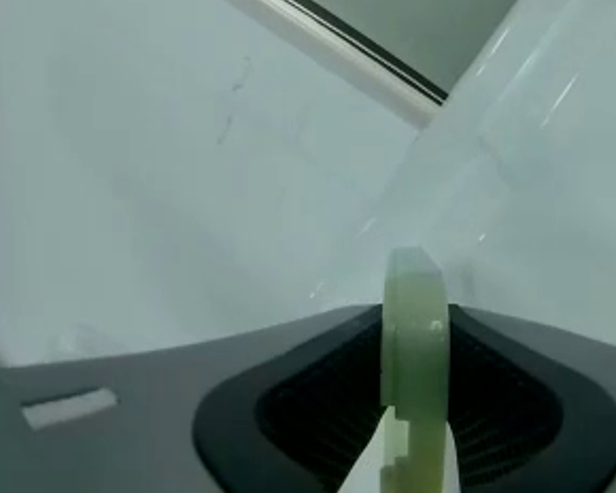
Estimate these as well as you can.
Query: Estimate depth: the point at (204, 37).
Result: 32.0 centimetres
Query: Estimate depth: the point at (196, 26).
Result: 31.6 centimetres
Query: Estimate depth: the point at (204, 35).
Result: 31.8 centimetres
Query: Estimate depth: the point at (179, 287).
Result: 57.9 centimetres
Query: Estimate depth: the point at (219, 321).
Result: 59.3 centimetres
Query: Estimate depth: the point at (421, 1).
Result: 32.4 centimetres
